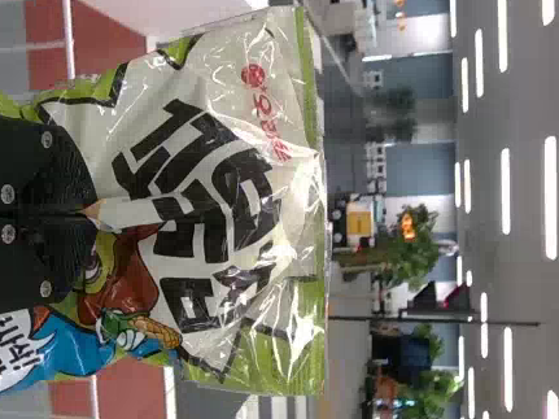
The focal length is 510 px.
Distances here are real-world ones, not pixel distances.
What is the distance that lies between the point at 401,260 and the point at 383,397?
10.316ft

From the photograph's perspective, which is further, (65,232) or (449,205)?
(449,205)

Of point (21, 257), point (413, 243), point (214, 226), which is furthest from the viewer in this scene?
point (413, 243)

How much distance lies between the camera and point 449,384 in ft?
27.935

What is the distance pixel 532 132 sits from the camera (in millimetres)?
5191

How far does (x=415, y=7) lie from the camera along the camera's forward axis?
7477 millimetres

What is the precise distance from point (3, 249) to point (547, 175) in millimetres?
5346

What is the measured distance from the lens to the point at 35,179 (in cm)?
14.3

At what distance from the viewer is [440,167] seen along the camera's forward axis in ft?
25.497

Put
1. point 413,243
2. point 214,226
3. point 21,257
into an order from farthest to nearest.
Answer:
point 413,243, point 214,226, point 21,257

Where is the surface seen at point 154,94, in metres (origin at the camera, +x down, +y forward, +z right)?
(-0.041, 0.178, -0.044)

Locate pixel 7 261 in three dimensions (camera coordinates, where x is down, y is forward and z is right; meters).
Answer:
(0.013, 0.130, -0.070)

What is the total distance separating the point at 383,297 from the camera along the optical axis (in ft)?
22.821

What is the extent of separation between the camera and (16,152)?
0.132 m

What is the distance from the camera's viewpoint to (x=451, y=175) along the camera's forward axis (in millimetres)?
7724

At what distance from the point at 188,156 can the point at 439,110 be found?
26.573 feet

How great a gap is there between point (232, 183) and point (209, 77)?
1.58 inches

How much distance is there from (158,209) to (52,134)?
0.041 m

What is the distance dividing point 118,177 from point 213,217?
1.42 inches

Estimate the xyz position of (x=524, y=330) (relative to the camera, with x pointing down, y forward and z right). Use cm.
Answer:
(132.0, 560.2, 267.1)

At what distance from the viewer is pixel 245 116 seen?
17.5 centimetres

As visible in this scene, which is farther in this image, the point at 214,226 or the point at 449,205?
the point at 449,205

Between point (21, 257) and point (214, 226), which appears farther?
point (214, 226)
